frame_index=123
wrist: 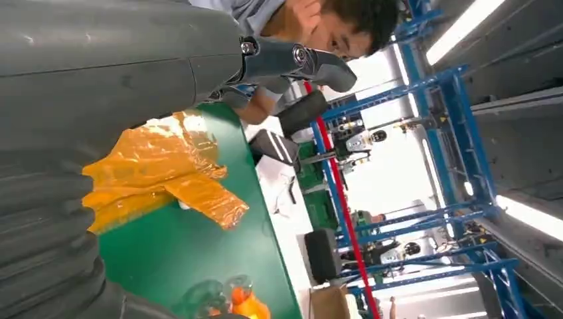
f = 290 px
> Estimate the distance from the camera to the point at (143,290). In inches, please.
13.7 inches
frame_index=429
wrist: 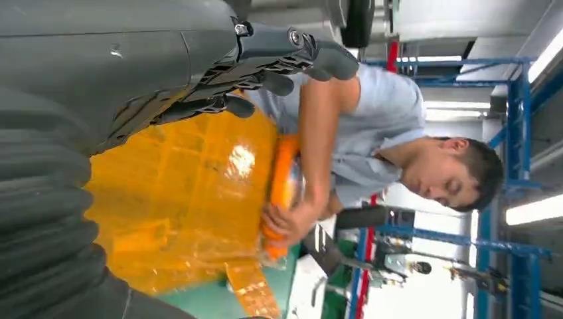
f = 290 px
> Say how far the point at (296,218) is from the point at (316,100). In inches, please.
9.4 inches
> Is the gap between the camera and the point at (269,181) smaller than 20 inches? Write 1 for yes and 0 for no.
0
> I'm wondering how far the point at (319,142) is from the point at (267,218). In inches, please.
7.4 inches
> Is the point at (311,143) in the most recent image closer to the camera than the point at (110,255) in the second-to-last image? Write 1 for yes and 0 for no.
0
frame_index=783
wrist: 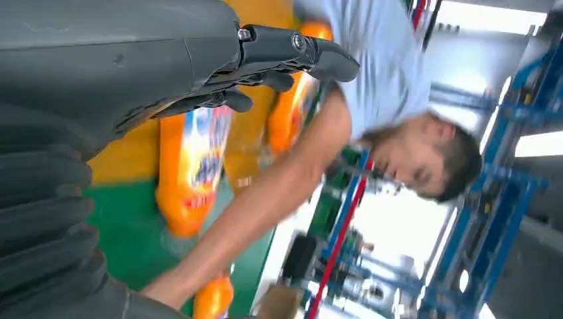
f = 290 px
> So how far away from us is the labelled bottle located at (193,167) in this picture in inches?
13.8 inches
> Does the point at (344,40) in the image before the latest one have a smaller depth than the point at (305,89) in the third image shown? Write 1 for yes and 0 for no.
0
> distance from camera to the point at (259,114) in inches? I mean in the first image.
35.0 inches
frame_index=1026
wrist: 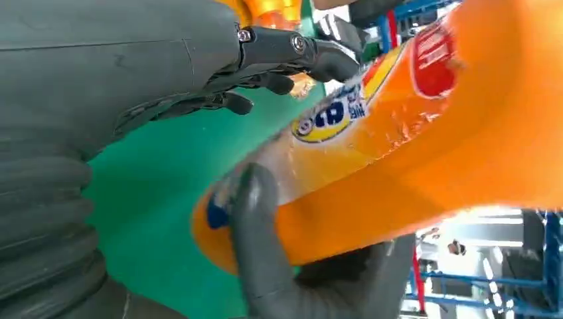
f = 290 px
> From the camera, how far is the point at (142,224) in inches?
10.9 inches
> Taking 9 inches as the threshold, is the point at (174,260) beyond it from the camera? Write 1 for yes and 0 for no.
1
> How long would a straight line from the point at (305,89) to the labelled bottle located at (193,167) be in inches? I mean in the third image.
11.3 inches
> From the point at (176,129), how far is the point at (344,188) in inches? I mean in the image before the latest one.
86.9 inches
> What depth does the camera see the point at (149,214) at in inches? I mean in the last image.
11.3 inches
